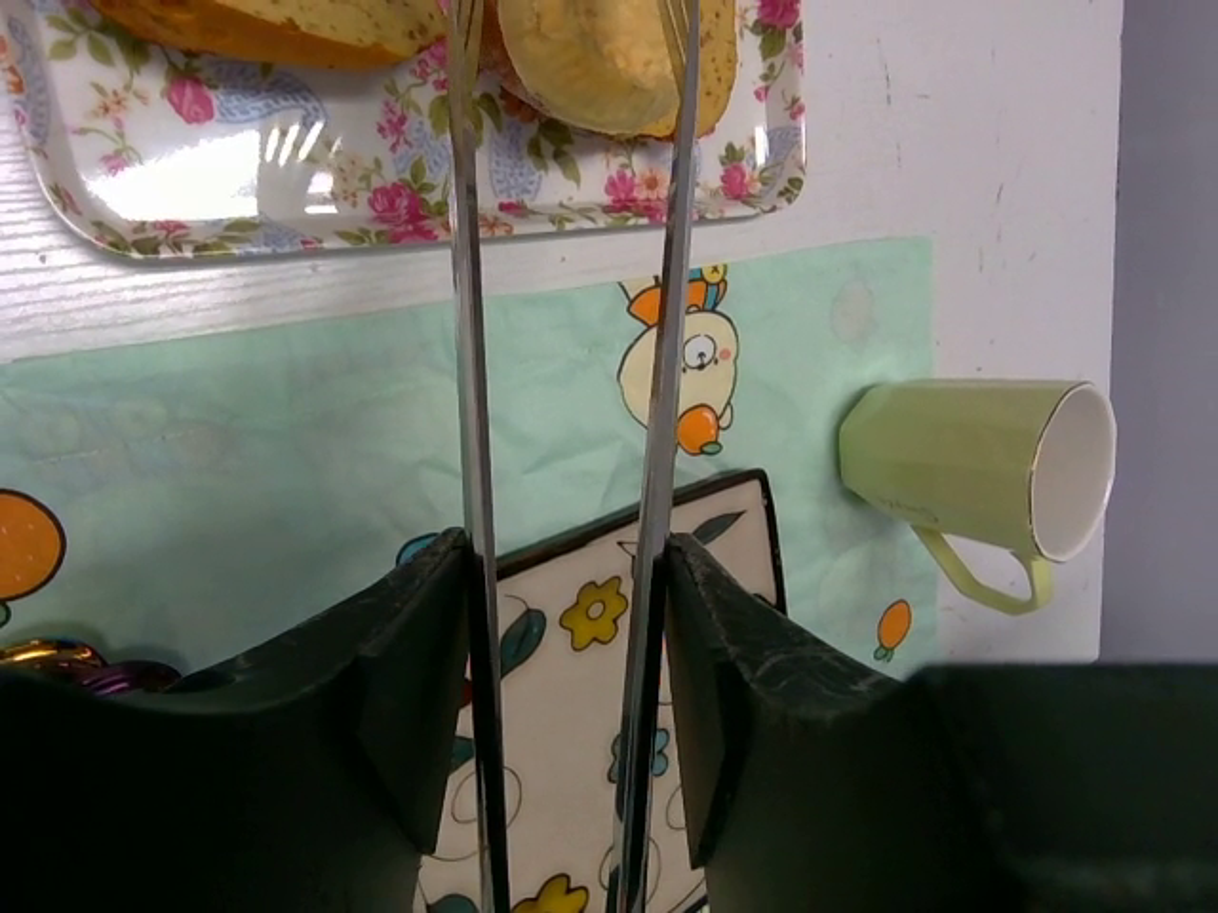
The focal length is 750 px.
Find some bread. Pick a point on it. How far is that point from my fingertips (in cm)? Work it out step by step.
Where the fingertips would meet: at (567, 548), depth ≈ 14.9 cm
Bread: at (311, 33), depth ≈ 19.7 cm
Forward = object depth − fingertip depth = 19.7 − 14.9 = 4.8 cm
Right of the fingertips ≈ -7.0 cm
Down from the fingertips ≈ -13.1 cm
Total distance = √(forward² + right² + down²) = √(4.8² + (-7.0)² + (-13.1)²) = 15.6 cm
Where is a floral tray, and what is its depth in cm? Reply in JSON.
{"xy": [172, 153], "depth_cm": 21.7}
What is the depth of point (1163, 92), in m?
0.563
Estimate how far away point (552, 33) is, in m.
0.219
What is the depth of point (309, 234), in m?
0.235
